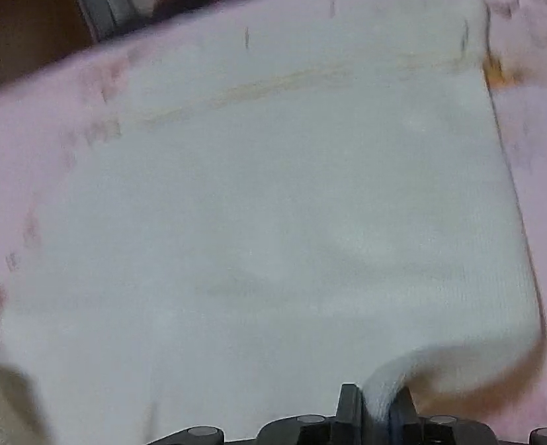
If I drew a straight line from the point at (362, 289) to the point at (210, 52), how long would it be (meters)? That's roughly 0.437 meters.
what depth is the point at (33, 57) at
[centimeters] I'd estimate 236.0 centimeters.
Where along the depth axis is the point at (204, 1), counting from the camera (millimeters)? It's about 1429 millimeters away.
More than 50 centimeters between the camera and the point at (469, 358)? no
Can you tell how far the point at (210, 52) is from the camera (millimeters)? It's about 588 millimeters away.
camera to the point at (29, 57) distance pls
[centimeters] I'd estimate 236.6 centimeters.
